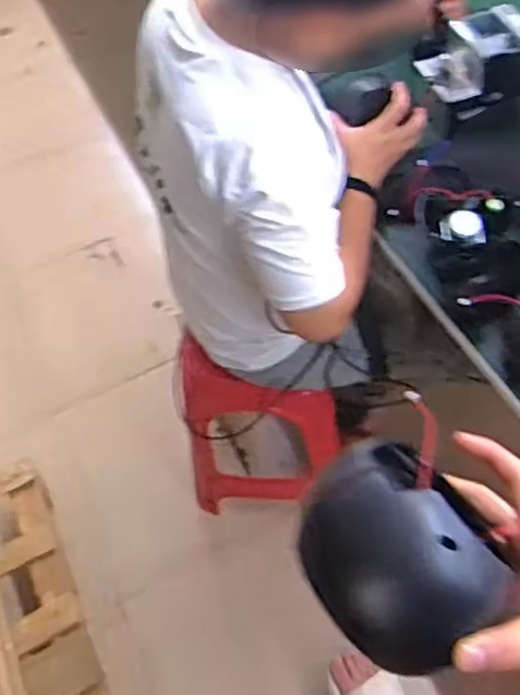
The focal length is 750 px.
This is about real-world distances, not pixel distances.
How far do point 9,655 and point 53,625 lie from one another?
0.415ft

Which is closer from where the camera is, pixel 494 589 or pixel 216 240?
pixel 494 589

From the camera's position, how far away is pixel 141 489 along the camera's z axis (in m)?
1.687

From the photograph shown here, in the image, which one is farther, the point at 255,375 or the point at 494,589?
the point at 255,375

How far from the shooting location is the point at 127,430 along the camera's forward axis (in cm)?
177.2

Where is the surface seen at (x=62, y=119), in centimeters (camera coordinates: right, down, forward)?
(-64.0, -74.6, 245.7)

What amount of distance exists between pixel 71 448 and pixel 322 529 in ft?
4.754

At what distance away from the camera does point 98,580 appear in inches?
63.42

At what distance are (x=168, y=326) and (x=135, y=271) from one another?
266 mm

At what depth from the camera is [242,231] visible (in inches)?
35.52

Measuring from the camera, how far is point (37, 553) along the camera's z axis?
1578mm

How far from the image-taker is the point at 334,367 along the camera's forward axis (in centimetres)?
121.9

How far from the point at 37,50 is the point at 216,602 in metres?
2.032

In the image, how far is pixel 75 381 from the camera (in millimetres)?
1889

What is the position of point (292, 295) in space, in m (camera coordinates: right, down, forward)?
(0.040, -0.064, 0.901)

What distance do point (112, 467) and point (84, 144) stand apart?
3.807 feet

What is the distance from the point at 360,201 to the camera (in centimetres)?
107.4

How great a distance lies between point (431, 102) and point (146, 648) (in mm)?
1127

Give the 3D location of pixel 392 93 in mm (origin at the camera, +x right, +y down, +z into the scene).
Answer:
(196, -375, 1065)

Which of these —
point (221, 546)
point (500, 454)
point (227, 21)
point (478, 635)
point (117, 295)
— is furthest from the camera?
point (117, 295)

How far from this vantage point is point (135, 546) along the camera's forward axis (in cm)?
162.9

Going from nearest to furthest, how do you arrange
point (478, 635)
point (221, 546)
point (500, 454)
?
point (478, 635) < point (500, 454) < point (221, 546)

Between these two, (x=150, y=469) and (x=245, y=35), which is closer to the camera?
(x=245, y=35)
